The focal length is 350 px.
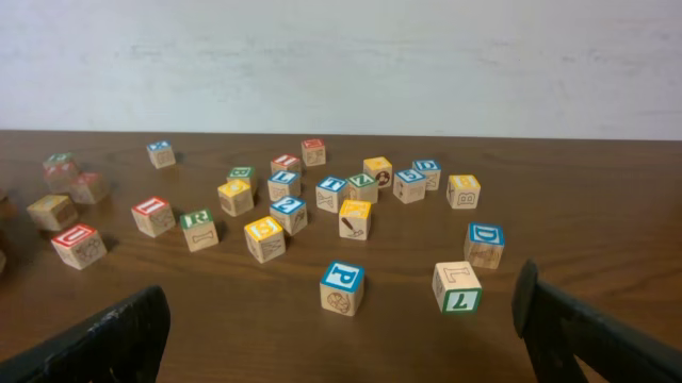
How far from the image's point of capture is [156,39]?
0.568m

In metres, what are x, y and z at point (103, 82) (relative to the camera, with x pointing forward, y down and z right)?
(0.615, -0.193, -0.419)

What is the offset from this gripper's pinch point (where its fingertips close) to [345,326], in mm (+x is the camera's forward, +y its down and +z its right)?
(191, 78, 7)

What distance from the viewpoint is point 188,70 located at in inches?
23.22

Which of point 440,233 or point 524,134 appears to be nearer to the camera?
point 440,233

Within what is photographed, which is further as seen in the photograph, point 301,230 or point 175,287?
point 301,230

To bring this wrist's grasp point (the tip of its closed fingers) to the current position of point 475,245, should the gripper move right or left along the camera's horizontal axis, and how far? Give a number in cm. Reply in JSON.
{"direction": "right", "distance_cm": 13.1}

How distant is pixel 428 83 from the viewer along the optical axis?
56.3 centimetres

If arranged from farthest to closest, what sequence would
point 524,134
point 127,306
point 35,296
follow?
point 524,134 → point 35,296 → point 127,306

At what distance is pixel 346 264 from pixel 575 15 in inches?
19.71

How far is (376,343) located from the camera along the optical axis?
27.1 cm

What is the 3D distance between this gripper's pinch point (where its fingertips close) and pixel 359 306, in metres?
0.218

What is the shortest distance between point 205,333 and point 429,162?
1.086 ft

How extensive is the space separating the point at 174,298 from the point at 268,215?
5.55 inches

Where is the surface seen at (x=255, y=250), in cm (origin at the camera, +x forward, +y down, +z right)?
(34.8, 6.1, -8.3)

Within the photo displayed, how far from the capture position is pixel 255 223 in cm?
35.4

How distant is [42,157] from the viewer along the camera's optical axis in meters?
0.582

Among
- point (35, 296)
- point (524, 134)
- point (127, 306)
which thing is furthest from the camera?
point (524, 134)

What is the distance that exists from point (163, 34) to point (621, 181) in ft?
2.374

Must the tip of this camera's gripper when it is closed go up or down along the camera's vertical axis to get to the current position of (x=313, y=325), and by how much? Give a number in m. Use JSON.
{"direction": "down", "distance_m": 0.078}

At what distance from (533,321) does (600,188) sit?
18.59 inches

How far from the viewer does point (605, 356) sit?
66mm

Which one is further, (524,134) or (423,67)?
(524,134)

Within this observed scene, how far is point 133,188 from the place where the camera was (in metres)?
0.483

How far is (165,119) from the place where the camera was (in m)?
0.641

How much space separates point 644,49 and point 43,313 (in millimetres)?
812

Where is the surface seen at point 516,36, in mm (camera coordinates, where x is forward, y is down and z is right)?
(515, -230, 268)
